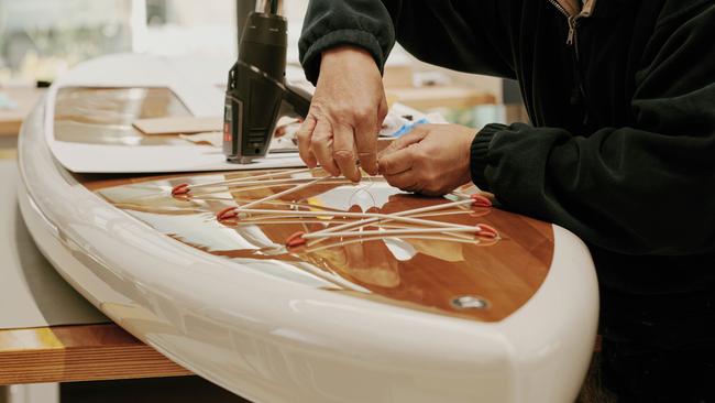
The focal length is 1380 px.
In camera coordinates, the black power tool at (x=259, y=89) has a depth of 1.94 m.
